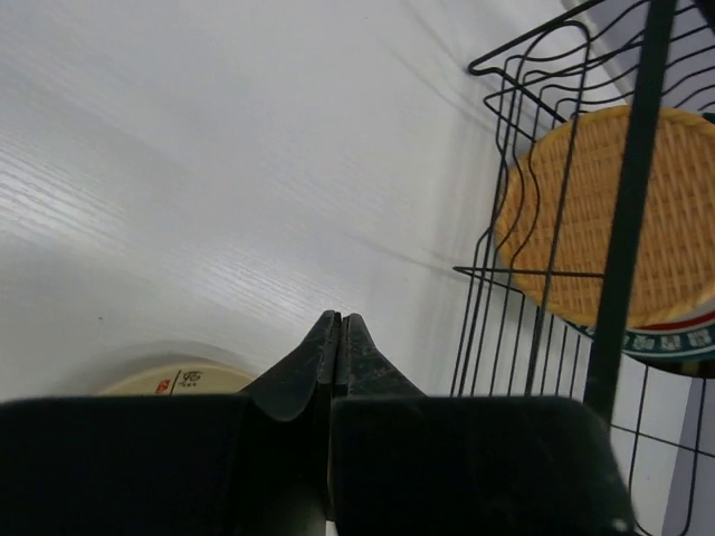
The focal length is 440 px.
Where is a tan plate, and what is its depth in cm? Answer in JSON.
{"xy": [197, 376], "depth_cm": 23.9}
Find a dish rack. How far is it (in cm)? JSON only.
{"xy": [649, 45], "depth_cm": 21.7}
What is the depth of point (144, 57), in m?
0.23
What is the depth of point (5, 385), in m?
0.20
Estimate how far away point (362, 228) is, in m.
0.31
